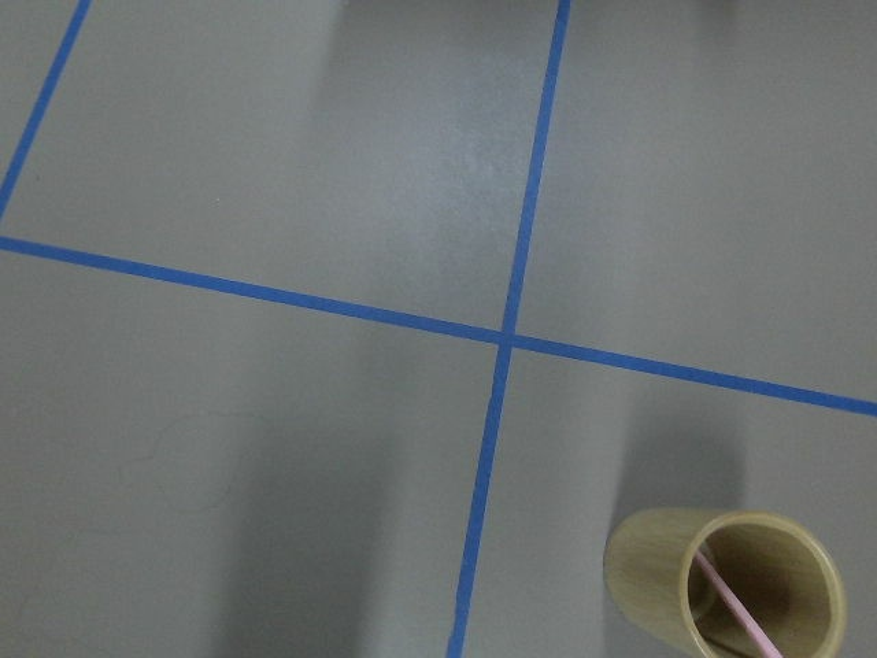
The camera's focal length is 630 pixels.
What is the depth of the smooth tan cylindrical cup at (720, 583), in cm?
38.1
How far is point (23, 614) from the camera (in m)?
0.413
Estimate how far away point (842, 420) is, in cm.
45.8
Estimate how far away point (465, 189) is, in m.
0.498
